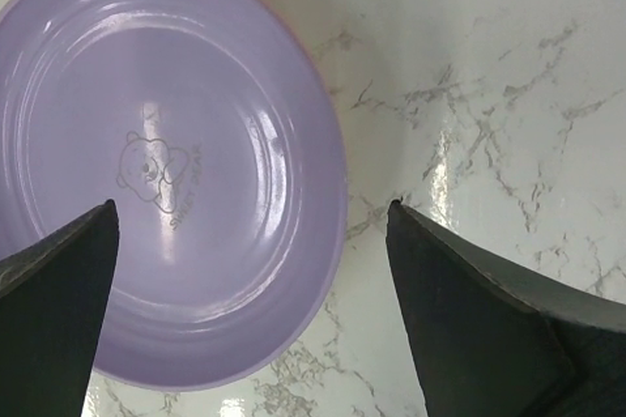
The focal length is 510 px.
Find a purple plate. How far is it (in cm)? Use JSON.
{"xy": [133, 80], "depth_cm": 26.3}
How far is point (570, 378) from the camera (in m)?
0.062
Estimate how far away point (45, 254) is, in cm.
10.5
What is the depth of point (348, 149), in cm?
24.7
